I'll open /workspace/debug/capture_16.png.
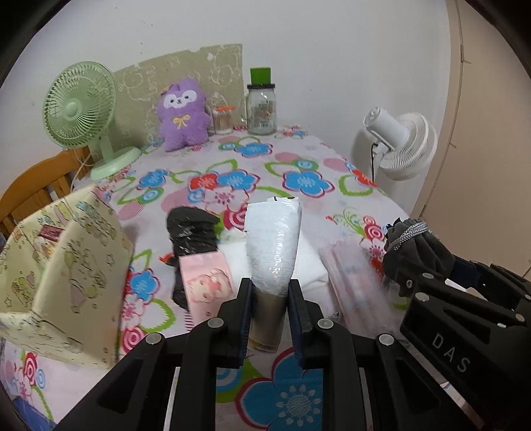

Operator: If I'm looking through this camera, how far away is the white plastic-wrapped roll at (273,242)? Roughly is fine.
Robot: 123 millimetres
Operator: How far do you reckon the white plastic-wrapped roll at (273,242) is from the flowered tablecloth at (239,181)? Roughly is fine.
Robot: 220 millimetres
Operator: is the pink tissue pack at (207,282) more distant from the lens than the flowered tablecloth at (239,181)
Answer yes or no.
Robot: no
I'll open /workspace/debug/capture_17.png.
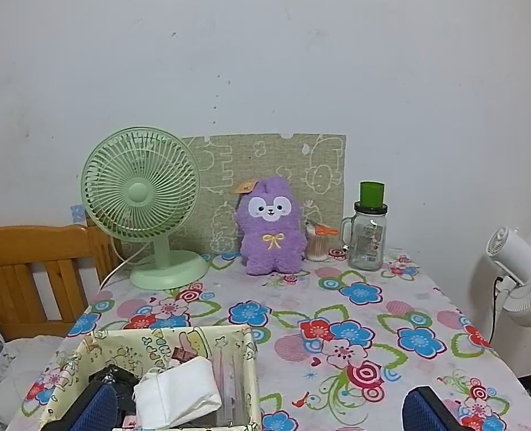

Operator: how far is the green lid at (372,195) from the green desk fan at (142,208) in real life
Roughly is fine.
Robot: 448 millimetres
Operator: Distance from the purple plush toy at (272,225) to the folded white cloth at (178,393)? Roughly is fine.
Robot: 469 millimetres
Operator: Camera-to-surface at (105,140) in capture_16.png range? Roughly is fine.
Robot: 381 millimetres
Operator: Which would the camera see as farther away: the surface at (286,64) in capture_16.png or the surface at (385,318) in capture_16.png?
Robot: the surface at (286,64) in capture_16.png
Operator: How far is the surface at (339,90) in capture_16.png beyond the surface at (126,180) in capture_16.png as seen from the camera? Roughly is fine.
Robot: 210 millimetres
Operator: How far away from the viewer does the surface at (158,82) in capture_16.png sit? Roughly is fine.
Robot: 419 millimetres
